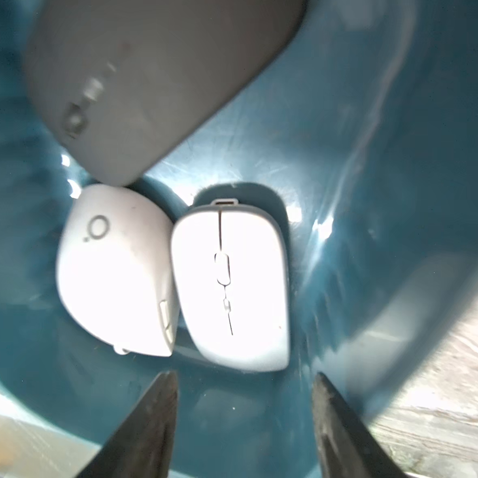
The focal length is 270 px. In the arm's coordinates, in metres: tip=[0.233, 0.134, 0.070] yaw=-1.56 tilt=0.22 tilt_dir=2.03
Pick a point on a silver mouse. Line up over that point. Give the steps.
Silver mouse: at (232, 283)
Spot straight below the gripper: (262, 296)
Error right in the picture ≈ -0.014 m
Error up in the picture ≈ 0.006 m
Picture right, in the arm's axes = (cos(yaw), sin(yaw)) = (cos(-1.56), sin(-1.56)) = (0.011, -1.000)
Picture up, in the arm's axes = (-sin(yaw), cos(yaw)) = (1.000, 0.011)
Move = error right × picture right + error up × picture up = -0.014 × (0.011, -1.000) + 0.006 × (1.000, 0.011) = (0.006, 0.014) m
Target = tip + move = (0.233, 0.134) + (0.006, 0.014) = (0.239, 0.148) m
Length of the move = √(0.006² + 0.014²) = 0.015 m
Lined up to begin with (within 0.02 m)? 0.015 < 0.02, so yes
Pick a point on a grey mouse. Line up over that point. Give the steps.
Grey mouse: at (154, 69)
Spot straight below the gripper: (262, 296)
Error right in the picture ≈ -0.038 m
Error up in the picture ≈ 0.088 m
Picture right, in the arm's axes = (cos(yaw), sin(yaw)) = (cos(-1.56), sin(-1.56)) = (0.011, -1.000)
Picture up, in the arm's axes = (-sin(yaw), cos(yaw)) = (1.000, 0.011)
Move = error right × picture right + error up × picture up = -0.038 × (0.011, -1.000) + 0.088 × (1.000, 0.011) = (0.088, 0.039) m
Target = tip + move = (0.233, 0.134) + (0.088, 0.039) = (0.321, 0.173) m
Length of the move = √(0.088² + 0.039²) = 0.096 m
Lined up to begin with (within 0.02 m)? 0.096 ≥ 0.02, so no
